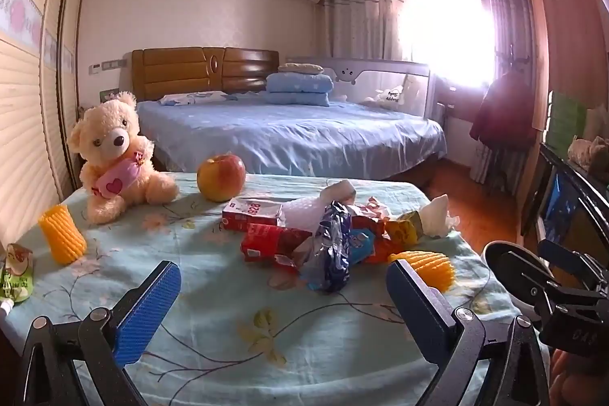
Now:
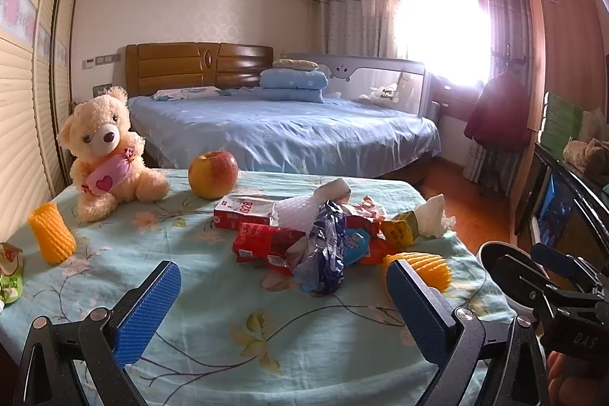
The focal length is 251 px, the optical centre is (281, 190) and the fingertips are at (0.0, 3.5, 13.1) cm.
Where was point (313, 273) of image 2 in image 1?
[318, 271]
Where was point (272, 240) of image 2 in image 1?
[279, 240]
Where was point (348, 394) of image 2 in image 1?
[352, 388]
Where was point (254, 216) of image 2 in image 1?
[262, 218]
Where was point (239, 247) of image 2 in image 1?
[247, 247]
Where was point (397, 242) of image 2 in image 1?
[401, 242]
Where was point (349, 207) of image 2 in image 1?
[354, 208]
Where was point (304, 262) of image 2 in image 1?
[310, 261]
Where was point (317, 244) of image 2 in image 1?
[322, 243]
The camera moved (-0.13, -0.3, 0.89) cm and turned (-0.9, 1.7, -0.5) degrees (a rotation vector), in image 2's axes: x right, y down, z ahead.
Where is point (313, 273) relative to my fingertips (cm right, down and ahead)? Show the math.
In image 1: (318, 271)
Lens distortion: small
Without the rotation = (318, 271) rotated by (0.9, -1.7, 0.5) degrees = (310, 267)
Parallax in y = 267 − 273 = -6 px, too small to triangulate
Depth ≈ 23.4 cm
Right of the camera ≈ 3.1 cm
Down from the camera ≈ 8.2 cm
Offset = (right, down, depth) − fingertips = (3.1, 8.2, 23.4) − (0.0, 3.5, 13.1) = (3.1, 4.7, 10.3) cm
Is that point where the fingertips would close? no
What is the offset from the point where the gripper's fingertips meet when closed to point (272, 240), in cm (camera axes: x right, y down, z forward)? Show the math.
In image 1: (279, 240)
Lens distortion: small
Without the rotation = (279, 240) rotated by (0.9, -1.7, 0.5) degrees = (271, 236)
Parallax in y = 236 − 240 = -4 px, too small to triangulate
Depth ≈ 28.1 cm
Right of the camera = (x − centre x) × depth / focal length = (272 − 281) × 28.1 / 251 = -1.0 cm
Down from the camera = (y − centre y) × depth / focal length = (240 − 190) × 28.1 / 251 = 5.6 cm
Offset = (right, down, depth) − fingertips = (-1.0, 5.6, 28.1) − (0.0, 3.5, 13.1) = (-1.0, 2.1, 15.0) cm
Is that point where the fingertips would close? no
